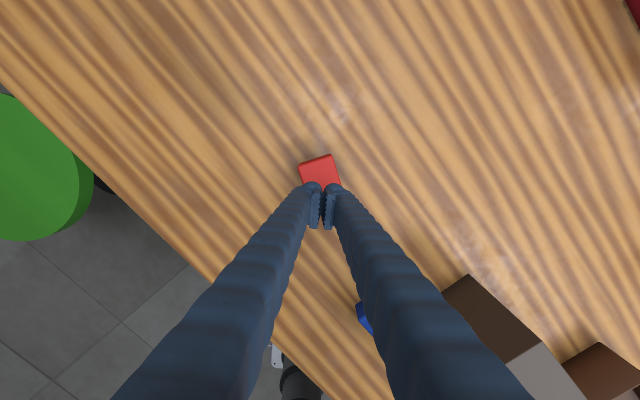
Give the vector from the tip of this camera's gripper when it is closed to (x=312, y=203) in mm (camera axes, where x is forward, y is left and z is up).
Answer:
(-35, 10, 1)

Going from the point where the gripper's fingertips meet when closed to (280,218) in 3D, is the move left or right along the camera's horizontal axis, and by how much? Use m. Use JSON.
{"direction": "left", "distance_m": 0.029}

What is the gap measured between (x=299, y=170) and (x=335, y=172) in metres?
0.058

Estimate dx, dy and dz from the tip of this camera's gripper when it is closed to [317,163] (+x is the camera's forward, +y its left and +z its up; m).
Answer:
(0.121, 0.006, 0.063)

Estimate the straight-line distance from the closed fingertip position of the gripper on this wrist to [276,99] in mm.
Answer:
240

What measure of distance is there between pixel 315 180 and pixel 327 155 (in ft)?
0.150

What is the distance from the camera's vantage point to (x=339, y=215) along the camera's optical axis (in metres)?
0.241

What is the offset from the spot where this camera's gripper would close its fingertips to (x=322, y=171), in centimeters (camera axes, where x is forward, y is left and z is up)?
(12.4, -0.2, 5.1)

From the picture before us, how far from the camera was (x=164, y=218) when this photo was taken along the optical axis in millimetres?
496

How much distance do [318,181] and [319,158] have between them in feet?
0.121

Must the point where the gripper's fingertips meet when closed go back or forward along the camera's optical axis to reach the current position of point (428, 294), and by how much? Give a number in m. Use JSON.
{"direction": "back", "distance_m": 0.201}

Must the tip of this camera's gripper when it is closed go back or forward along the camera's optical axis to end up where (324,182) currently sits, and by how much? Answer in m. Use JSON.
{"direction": "forward", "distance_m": 0.128}

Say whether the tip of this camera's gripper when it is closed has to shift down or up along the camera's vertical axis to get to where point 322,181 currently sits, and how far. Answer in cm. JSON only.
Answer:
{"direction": "up", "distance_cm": 3.5}

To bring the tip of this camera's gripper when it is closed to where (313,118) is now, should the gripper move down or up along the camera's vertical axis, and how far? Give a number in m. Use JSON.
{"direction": "up", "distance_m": 0.144}

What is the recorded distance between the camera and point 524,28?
16.75 inches

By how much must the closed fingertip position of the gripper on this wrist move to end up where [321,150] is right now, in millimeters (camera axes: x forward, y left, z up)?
(166, -1, 92)

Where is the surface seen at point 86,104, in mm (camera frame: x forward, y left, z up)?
(450, 394, 161)

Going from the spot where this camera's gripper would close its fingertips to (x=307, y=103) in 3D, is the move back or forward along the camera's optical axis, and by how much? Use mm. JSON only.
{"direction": "forward", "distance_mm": 148}

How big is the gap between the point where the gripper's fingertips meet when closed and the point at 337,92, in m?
0.236

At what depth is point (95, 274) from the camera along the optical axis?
136.7cm
